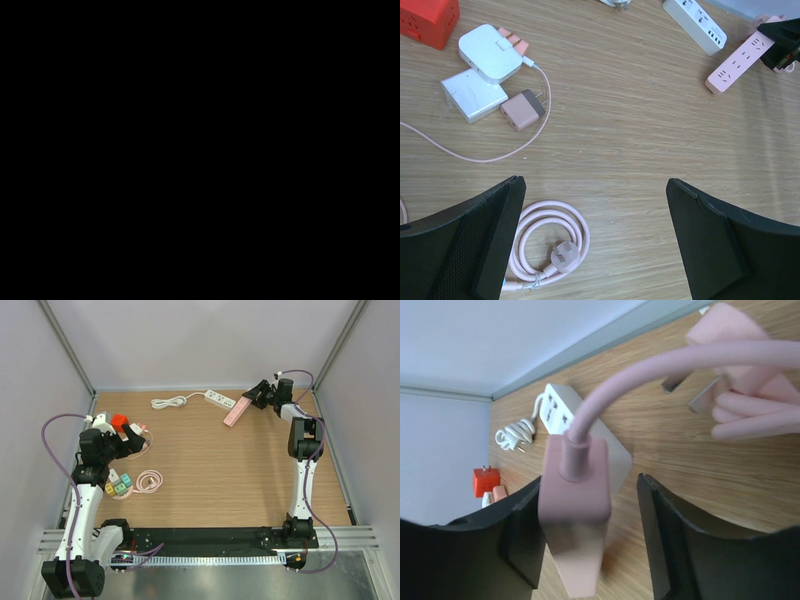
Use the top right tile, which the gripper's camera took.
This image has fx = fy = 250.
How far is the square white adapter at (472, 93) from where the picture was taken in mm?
The square white adapter at (472, 93) sits 294 mm from the camera.
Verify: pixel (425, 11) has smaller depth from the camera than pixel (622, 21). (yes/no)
Yes
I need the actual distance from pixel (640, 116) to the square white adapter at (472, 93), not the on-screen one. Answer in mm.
Pixel (640, 116) and the square white adapter at (472, 93) sit about 265 mm from each other.
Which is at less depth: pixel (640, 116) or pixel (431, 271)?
Between pixel (431, 271) and pixel (640, 116), the nearer to the camera turns out to be pixel (431, 271).
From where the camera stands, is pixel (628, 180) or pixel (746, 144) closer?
In the depth comparison of pixel (628, 180) and pixel (746, 144), the closer one is pixel (628, 180).
